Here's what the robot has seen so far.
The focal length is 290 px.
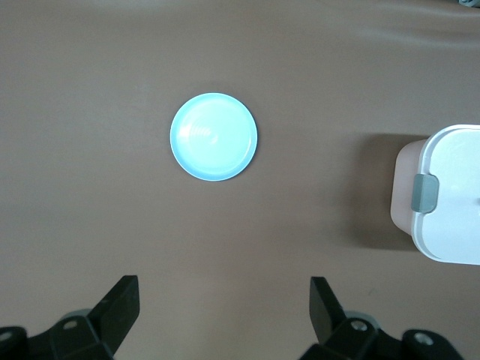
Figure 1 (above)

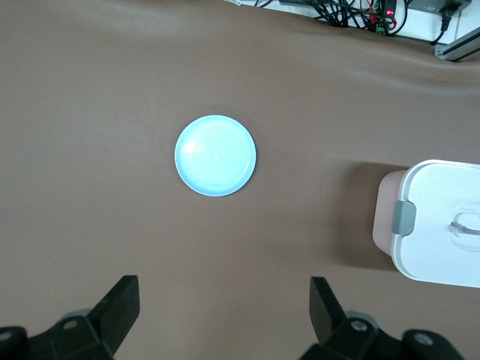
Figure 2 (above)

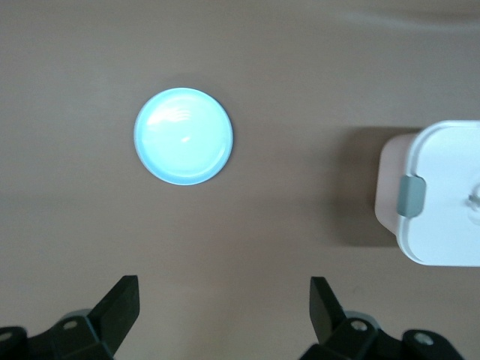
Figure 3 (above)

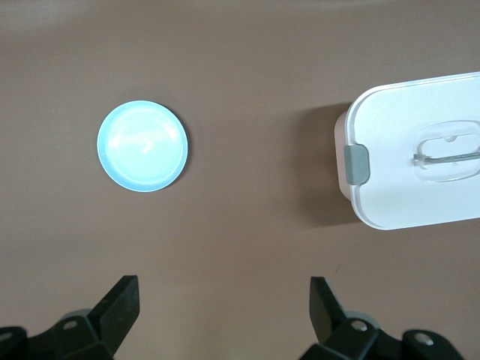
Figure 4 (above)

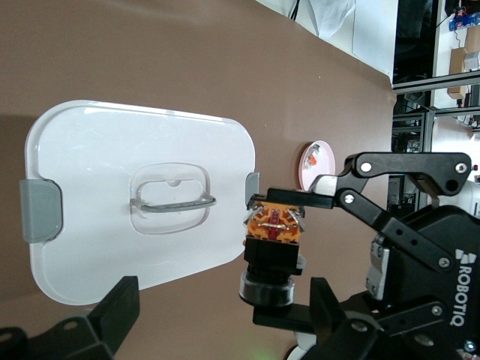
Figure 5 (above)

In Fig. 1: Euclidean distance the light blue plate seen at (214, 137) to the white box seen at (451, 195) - 45 cm
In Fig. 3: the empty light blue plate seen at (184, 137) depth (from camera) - 57 cm
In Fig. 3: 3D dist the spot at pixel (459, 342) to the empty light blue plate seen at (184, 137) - 79 cm
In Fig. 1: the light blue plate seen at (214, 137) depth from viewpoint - 63 cm
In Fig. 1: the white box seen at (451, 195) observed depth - 49 cm
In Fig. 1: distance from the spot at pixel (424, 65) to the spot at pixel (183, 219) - 62 cm
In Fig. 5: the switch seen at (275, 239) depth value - 20 cm
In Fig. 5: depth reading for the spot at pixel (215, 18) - 61 cm
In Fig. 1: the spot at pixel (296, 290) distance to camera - 67 cm
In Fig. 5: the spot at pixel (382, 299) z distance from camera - 19 cm
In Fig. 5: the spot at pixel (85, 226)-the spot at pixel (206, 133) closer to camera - the spot at pixel (85, 226)
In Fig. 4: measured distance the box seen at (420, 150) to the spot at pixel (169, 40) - 51 cm
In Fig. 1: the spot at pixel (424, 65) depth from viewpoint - 61 cm
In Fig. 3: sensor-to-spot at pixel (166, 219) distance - 60 cm
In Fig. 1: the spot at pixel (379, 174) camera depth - 64 cm
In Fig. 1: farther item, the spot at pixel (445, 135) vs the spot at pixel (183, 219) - the spot at pixel (183, 219)
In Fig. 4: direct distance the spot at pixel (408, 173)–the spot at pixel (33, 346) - 51 cm
